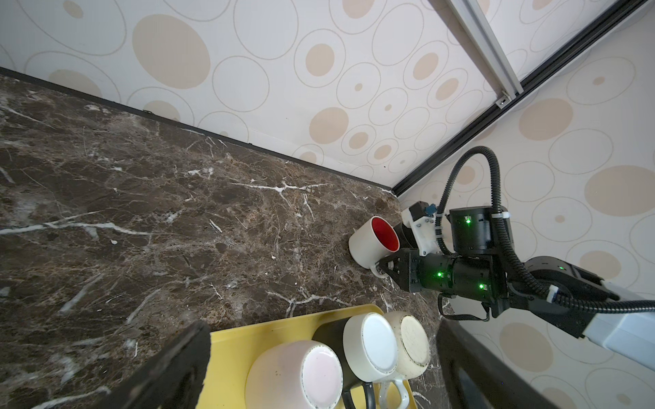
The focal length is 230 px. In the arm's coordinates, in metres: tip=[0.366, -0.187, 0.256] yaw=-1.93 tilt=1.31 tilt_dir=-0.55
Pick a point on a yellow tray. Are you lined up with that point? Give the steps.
Yellow tray: pixel (239, 344)
Going straight down, the gripper lands at: (183, 406)
Error right in the picture: about 0.042 m
Error up in the picture: about 0.059 m
Picture right, in the arm's axes = (cos(yaw), sin(yaw)) = (cos(-1.93), sin(-1.93)) = (-0.352, -0.936)
Picture up, in the arm's axes = (-sin(yaw), cos(yaw)) = (0.936, -0.352)
Move = error right * picture right + error up * picture up = 0.042 * (-0.352, -0.936) + 0.059 * (0.936, -0.352) = (0.040, -0.060) m
Goal = tip + move = (0.366, -0.187) + (0.040, -0.060) = (0.406, -0.247) m
Length of the move = sqrt(0.040^2 + (-0.060)^2) = 0.072 m
Lined up (within 0.02 m)? 0.072 >= 0.02, so no
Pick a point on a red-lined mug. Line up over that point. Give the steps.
Red-lined mug: pixel (374, 242)
Going straight down, the gripper lands at: (183, 406)
Error right in the picture: about 0.247 m
Error up in the picture: about 0.248 m
Picture right, in the arm's axes = (cos(yaw), sin(yaw)) = (cos(-1.93), sin(-1.93)) = (-0.352, -0.936)
Picture up, in the arm's axes = (-sin(yaw), cos(yaw)) = (0.936, -0.352)
Move = error right * picture right + error up * picture up = 0.247 * (-0.352, -0.936) + 0.248 * (0.936, -0.352) = (0.145, -0.318) m
Goal = tip + move = (0.366, -0.187) + (0.145, -0.318) = (0.511, -0.505) m
Length of the move = sqrt(0.145^2 + (-0.318)^2) = 0.349 m
Already lined up (within 0.02 m)? 0.349 >= 0.02, so no
